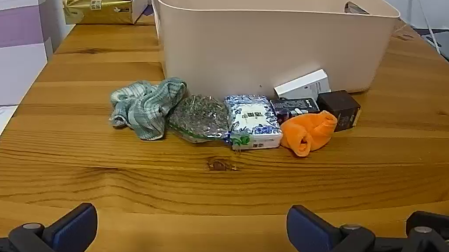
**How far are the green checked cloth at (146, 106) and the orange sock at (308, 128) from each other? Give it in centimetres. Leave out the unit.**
15.8

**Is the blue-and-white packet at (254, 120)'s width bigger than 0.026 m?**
yes

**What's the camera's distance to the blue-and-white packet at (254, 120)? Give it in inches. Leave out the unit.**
12.4

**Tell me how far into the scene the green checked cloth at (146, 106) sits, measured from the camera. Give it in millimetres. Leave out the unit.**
300

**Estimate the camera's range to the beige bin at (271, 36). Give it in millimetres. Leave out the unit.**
302

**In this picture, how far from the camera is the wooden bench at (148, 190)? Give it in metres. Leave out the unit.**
0.278

